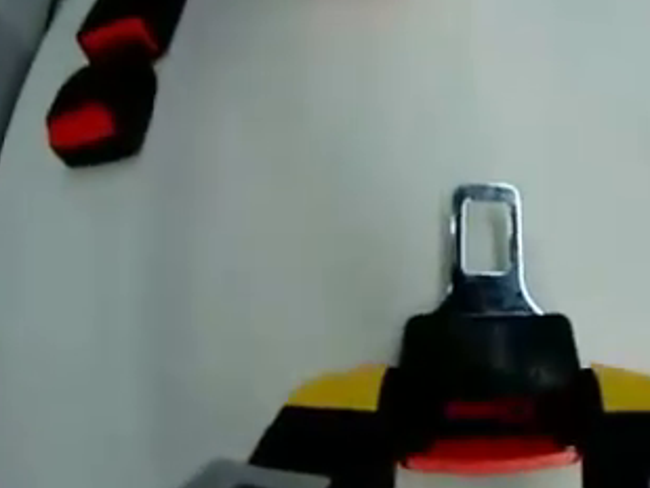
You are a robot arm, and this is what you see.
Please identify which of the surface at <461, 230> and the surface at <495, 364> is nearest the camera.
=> the surface at <495, 364>
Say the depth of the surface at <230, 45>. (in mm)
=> 199 mm
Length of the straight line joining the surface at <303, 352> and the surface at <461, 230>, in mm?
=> 67 mm
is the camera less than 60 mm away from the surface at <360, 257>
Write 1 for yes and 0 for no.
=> 0
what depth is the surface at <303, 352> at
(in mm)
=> 147 mm
